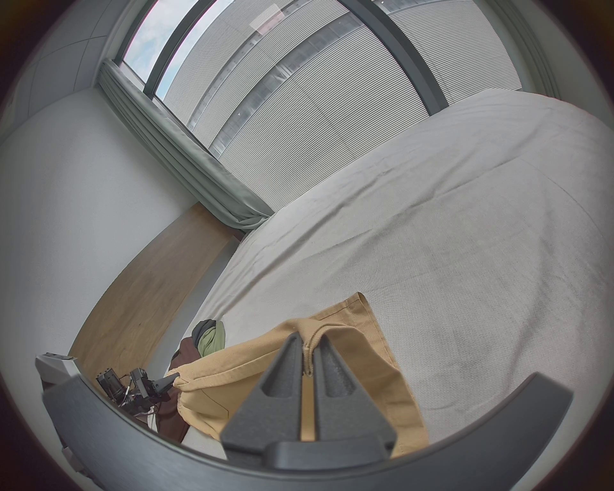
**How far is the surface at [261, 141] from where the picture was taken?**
approx. 95 centimetres

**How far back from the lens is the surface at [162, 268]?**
approx. 78 centimetres

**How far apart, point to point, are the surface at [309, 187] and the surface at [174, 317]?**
approx. 116 centimetres

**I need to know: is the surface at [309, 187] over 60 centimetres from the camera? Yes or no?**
yes

